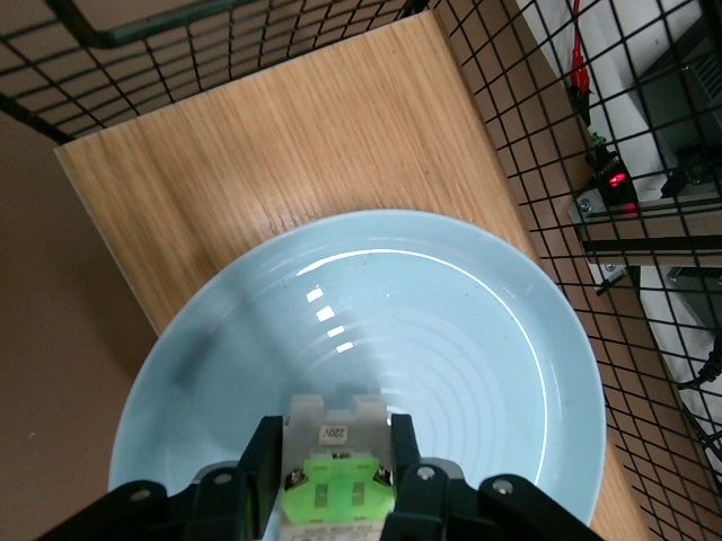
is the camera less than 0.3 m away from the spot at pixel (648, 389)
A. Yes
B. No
B. No
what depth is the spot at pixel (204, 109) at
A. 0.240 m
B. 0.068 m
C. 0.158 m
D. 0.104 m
C. 0.158 m
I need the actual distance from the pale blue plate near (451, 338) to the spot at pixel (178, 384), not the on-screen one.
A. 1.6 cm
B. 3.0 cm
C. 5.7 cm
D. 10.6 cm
D. 10.6 cm
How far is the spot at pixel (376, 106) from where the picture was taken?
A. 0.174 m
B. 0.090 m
A. 0.174 m
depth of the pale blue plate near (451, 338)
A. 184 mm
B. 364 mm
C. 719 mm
A. 184 mm
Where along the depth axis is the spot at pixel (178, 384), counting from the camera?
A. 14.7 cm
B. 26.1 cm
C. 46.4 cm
A. 14.7 cm
